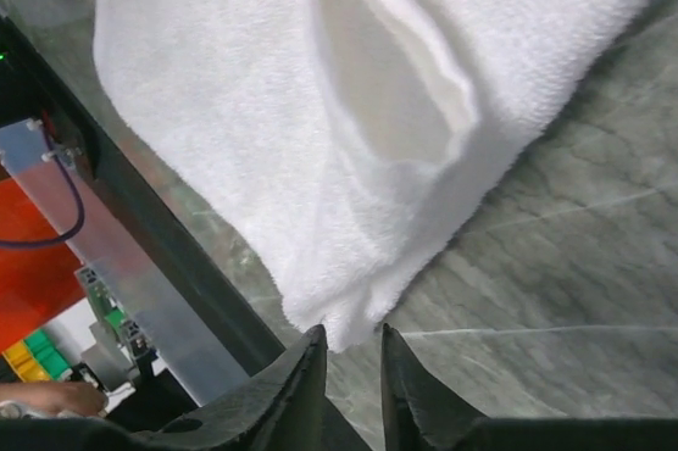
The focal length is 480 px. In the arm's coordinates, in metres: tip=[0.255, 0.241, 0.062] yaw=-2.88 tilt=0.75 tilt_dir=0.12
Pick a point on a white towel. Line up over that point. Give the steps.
White towel: at (350, 118)
Where the gripper would land: (448, 258)
Gap right in the image ≈ -0.018 m
Gap up in the image ≈ 0.060 m
Image right, in the arm's axes = (cos(yaw), sin(yaw)) = (cos(-2.88), sin(-2.88)) = (-0.966, -0.259)
Image up, in the arm's axes = (-sin(yaw), cos(yaw)) = (0.259, -0.966)
Move = gap right × image right + gap up × image up = -0.018 × (-0.966, -0.259) + 0.060 × (0.259, -0.966) = (0.033, -0.053) m
New position = tip + move = (0.255, 0.241) + (0.033, -0.053) = (0.288, 0.188) m
Length of the move = √(0.033² + (-0.053)²) = 0.062 m
Already lined up (within 0.02 m)? 0.062 ≥ 0.02, so no
